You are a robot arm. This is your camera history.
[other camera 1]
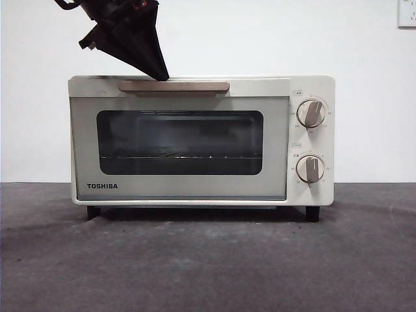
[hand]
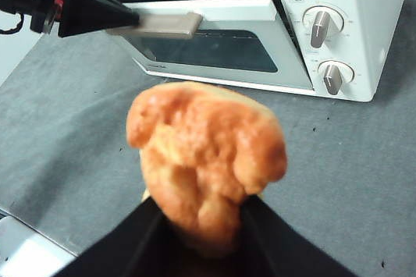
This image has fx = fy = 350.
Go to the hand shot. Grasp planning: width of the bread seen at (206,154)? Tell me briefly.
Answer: Close to 0.041 meters.
